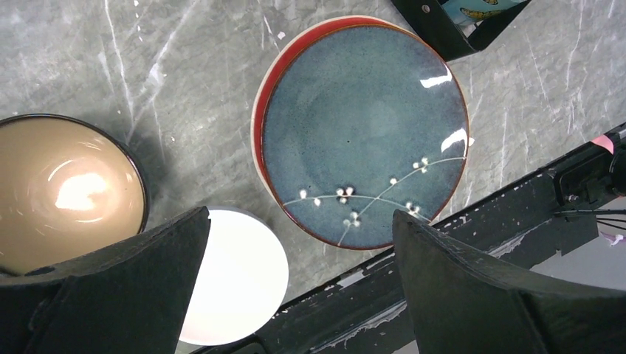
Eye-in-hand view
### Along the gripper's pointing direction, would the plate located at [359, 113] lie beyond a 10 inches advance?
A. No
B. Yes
A. No

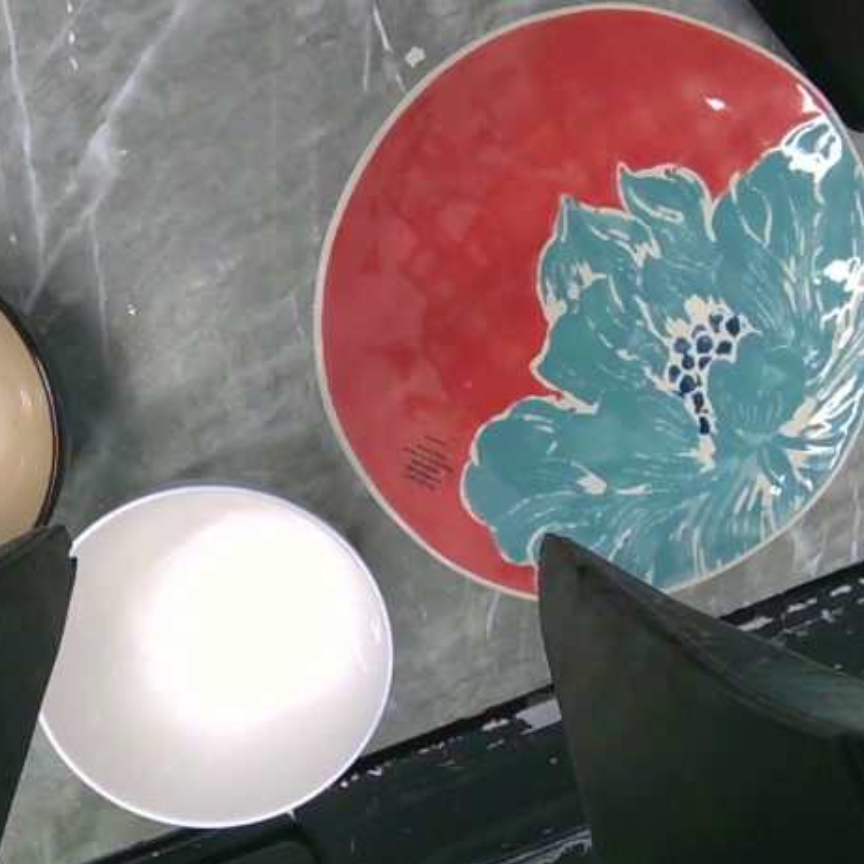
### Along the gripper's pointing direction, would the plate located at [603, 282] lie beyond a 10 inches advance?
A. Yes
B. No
B. No

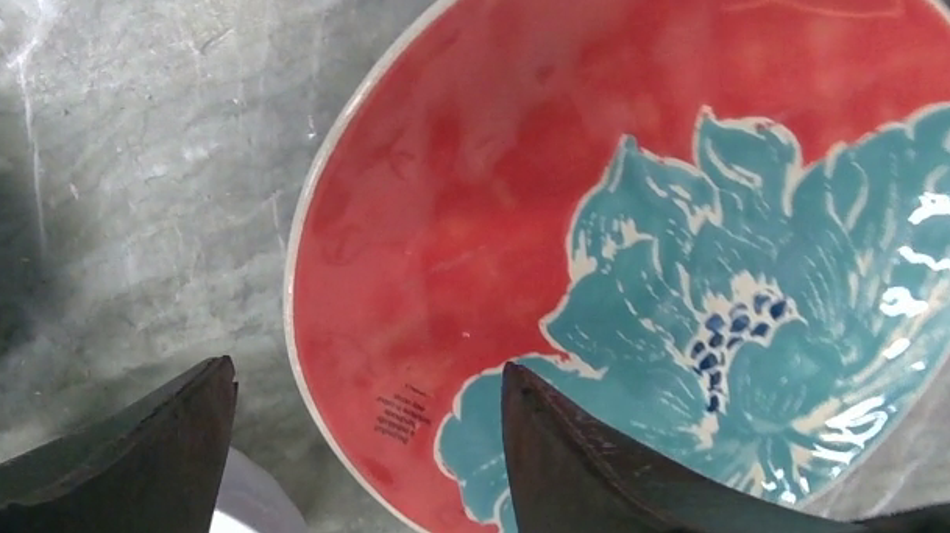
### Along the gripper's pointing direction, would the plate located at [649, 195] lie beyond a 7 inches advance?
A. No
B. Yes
A. No

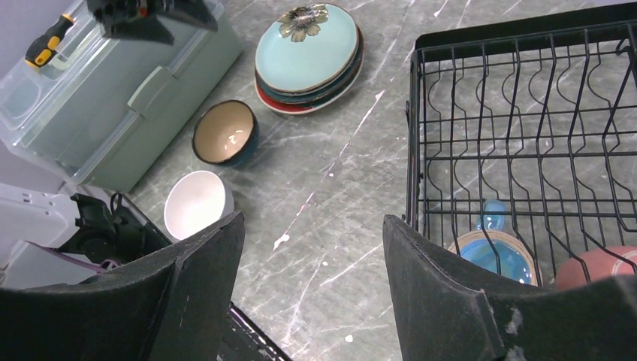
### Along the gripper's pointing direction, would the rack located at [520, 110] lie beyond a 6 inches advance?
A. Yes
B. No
A. Yes

